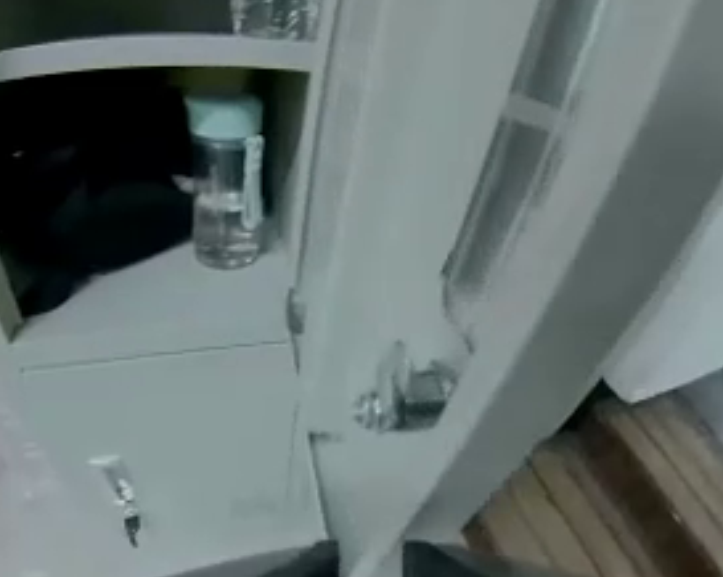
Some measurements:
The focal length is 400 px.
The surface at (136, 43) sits 8.3 inches from the camera.
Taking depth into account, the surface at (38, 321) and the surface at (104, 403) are 3.9 inches apart.
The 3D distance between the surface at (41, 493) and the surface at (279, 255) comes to 25.4 inches.
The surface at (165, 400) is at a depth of 14.0 inches.
